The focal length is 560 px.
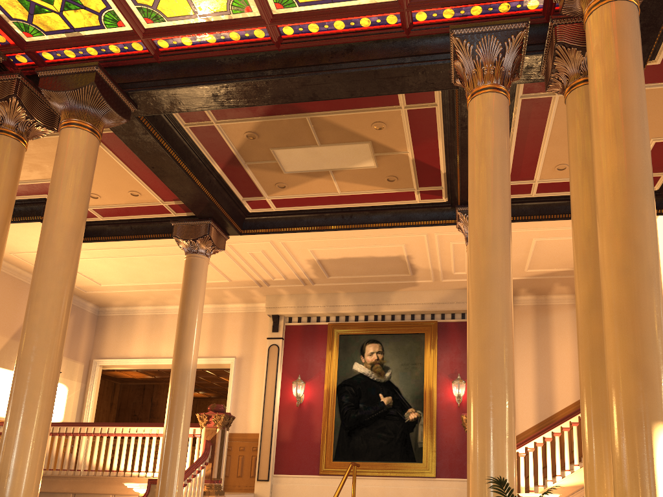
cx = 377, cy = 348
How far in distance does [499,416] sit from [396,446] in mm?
8282

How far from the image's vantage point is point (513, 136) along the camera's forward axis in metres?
6.75

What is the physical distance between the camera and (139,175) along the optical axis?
7.89 meters

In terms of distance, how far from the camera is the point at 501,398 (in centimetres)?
416

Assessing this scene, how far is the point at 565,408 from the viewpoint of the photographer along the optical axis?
39.7 feet

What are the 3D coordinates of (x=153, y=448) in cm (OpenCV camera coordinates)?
(-365, 166, 932)

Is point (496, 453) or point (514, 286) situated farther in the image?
point (514, 286)

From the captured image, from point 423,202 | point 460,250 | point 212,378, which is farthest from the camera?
point 212,378

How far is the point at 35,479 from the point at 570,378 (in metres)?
10.3

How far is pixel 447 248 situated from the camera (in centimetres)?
1034

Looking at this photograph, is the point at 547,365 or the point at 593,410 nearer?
the point at 593,410

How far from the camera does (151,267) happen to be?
38.1 feet

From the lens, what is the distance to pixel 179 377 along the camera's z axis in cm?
807

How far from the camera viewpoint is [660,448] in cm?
313

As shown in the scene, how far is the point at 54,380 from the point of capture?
4964 millimetres

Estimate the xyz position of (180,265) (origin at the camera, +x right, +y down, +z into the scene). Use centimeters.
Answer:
(-401, -169, 1148)

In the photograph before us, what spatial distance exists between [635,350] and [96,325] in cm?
1410

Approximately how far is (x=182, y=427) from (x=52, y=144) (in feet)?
13.3

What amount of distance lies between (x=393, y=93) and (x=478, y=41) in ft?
3.62

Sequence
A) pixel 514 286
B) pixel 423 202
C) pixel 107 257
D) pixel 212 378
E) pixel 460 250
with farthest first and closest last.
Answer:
pixel 212 378
pixel 514 286
pixel 107 257
pixel 460 250
pixel 423 202

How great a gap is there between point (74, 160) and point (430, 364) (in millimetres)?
8529

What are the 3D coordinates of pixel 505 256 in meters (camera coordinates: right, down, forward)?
(1.01, -0.73, 4.44)

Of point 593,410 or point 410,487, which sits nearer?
point 593,410
